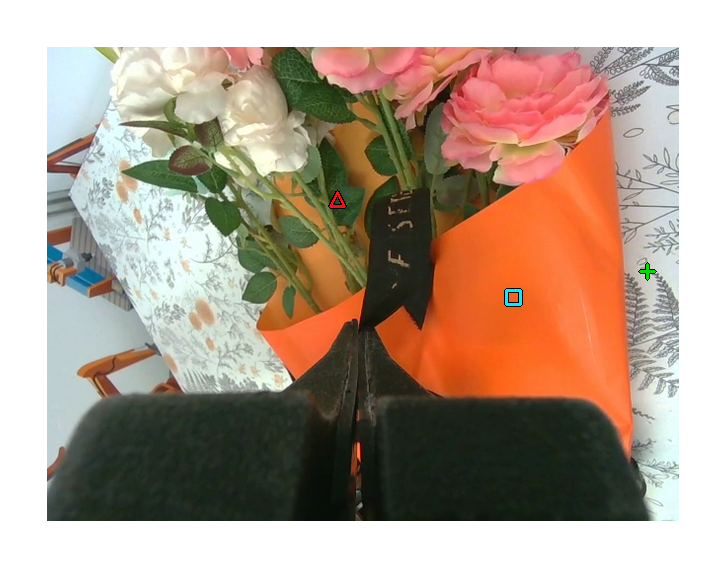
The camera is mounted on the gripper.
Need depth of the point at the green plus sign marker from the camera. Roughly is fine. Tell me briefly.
About 210 millimeters.
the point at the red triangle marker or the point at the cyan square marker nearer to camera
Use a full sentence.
The closer one is the point at the cyan square marker.
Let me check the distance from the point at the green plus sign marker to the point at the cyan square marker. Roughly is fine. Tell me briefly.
About 76 millimeters.
